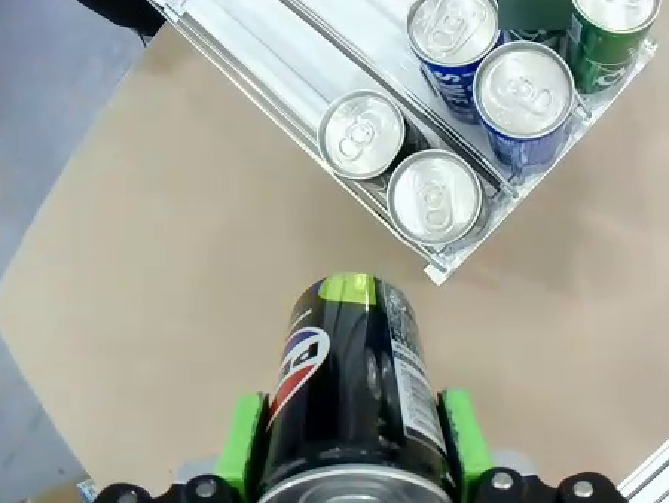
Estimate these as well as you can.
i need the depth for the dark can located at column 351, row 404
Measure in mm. 124 mm
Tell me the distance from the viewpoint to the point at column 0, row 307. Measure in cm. 59 cm
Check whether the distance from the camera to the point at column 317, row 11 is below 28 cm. no
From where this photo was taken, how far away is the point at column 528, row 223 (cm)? 38 cm
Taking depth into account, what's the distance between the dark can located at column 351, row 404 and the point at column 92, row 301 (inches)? 19 in
